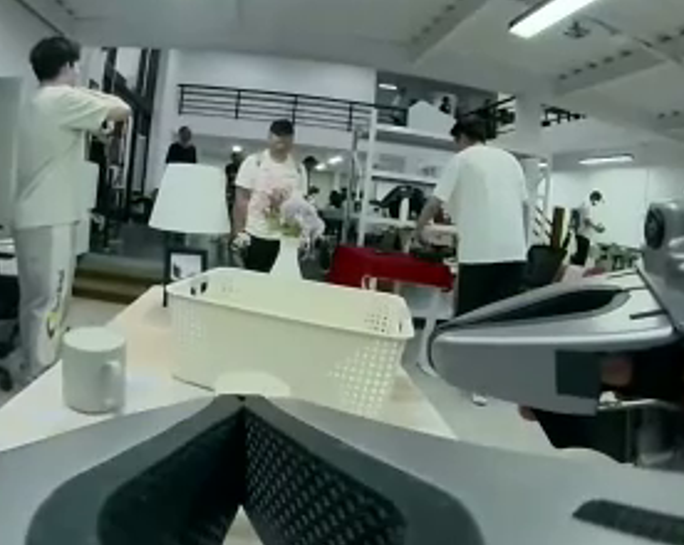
**What's the z-distance of the spot at pixel x=97, y=417 from the camera? Roughly is fine.**
Maybe 0.4 metres.

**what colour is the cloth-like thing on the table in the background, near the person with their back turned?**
red

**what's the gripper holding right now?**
nothing, it looks empty

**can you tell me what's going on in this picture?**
a gripper is in front of a table with a mug, a plastic basket, a lamp and some flowers, while people stand around in a big indoor workspace.

**From where this photo was taken, how far away is the spot at pixel x=425, y=63? Roughly is fine.**
About 3.7 metres from the camera.

**Say which is nearer to the lens: the spot at pixel x=201, y=48 or the grey cup at x=92, y=370.**
Going with the grey cup at x=92, y=370.

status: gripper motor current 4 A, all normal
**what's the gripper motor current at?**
the gripper motor current is 4 A.

